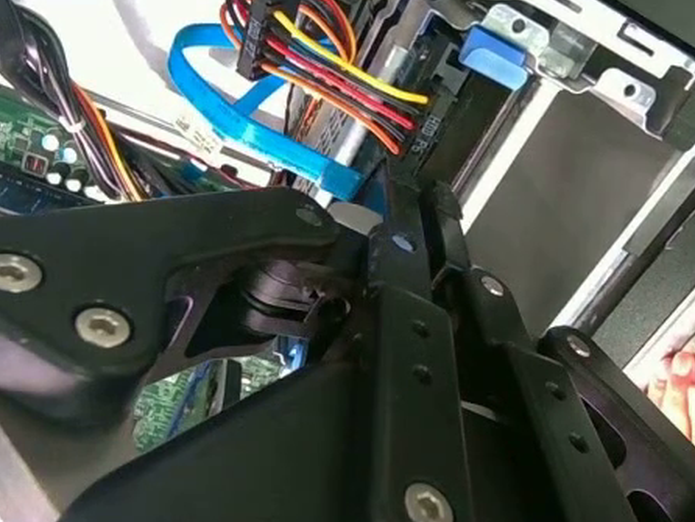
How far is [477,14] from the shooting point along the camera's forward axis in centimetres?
14.7

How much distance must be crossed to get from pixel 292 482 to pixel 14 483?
0.098ft

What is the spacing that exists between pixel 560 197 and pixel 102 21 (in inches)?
8.78

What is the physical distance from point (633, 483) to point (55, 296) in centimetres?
9.3

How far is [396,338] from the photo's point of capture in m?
0.090

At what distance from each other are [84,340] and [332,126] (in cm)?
14.6

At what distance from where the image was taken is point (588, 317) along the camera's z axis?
0.596ft

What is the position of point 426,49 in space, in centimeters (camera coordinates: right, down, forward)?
(2.1, -5.5, 15.8)

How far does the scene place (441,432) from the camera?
7.7 centimetres

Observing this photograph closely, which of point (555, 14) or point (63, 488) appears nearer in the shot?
point (63, 488)

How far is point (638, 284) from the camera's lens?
6.75 inches

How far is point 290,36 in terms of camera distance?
154mm

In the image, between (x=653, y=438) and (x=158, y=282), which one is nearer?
(x=158, y=282)

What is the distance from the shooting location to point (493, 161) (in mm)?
170

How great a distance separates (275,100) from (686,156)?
195 millimetres

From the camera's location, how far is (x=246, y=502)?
67 millimetres

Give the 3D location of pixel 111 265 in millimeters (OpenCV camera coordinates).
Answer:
(-31, 1, 82)

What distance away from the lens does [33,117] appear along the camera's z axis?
29.4 centimetres

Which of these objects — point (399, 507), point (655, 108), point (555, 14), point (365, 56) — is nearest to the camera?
point (399, 507)

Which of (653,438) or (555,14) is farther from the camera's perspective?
(555,14)

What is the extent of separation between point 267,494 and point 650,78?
0.465ft

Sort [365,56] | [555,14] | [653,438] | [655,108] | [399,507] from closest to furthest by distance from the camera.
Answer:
[399,507] → [653,438] → [555,14] → [655,108] → [365,56]

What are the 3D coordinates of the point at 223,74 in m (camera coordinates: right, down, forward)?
(-0.061, -0.093, 0.306)
